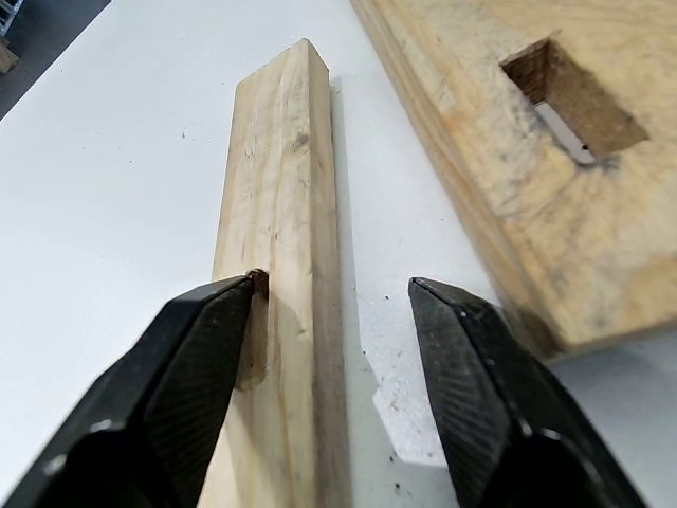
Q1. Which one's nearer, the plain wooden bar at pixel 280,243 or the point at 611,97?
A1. point at 611,97

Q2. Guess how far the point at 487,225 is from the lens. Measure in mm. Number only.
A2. 78

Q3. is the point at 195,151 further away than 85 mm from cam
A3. Yes

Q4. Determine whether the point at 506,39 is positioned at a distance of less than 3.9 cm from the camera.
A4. No

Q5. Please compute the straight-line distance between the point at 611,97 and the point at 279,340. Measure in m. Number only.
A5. 0.099

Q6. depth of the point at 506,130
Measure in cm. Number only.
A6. 7.8

